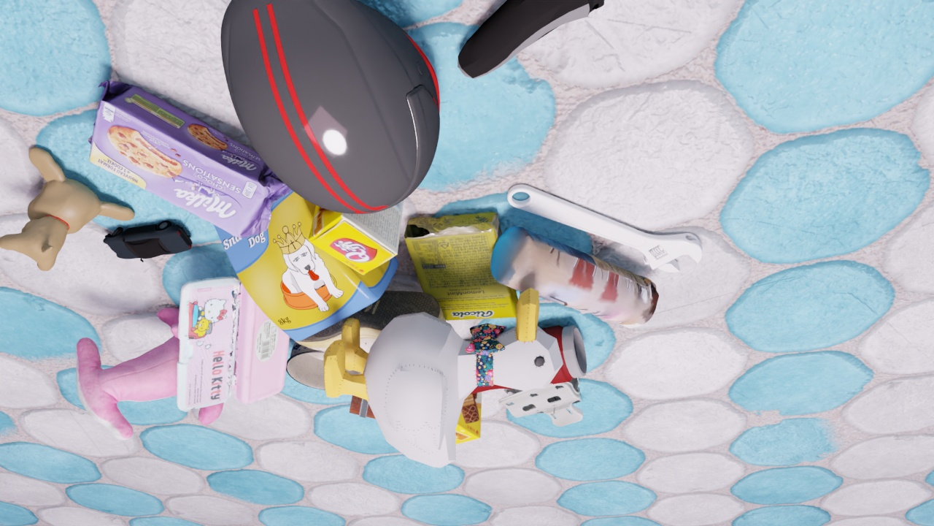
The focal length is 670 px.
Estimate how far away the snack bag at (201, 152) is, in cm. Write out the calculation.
Edges: (101, 97), (285, 195)
True span ≈ 22.5 cm
Span in pixels = √((285 − 101)² + (195 − 97)²) = 208 px
Distance = focal length × true span ÷ span in pixels = 670 × 22.5 ÷ 208 = 72.5 cm
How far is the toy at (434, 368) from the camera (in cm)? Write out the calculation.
Edges: (325, 393), (575, 354)
True span ≈ 29.8 cm
Span in pixels = √((575 − 325)² + (393 − 354)²) = 253 px
Distance = focal length × true span ÷ span in pixels = 670 × 29.8 ÷ 253 = 78.9 cm
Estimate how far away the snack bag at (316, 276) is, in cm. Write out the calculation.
Edges: (271, 319), (396, 258)
True span ≈ 17.1 cm
Span in pixels = √((396 − 271)² + (319 − 258)²) = 139 px
Distance = focal length × true span ÷ span in pixels = 670 × 17.1 ÷ 139 = 82.4 cm
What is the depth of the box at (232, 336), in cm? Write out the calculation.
Edges: (224, 277), (224, 403)
True span ≈ 17.1 cm
Span in pixels = 403 − 277 = 126 px
Distance = focal length × true span ÷ span in pixels = 670 × 17.1 ÷ 126 = 90.9 cm
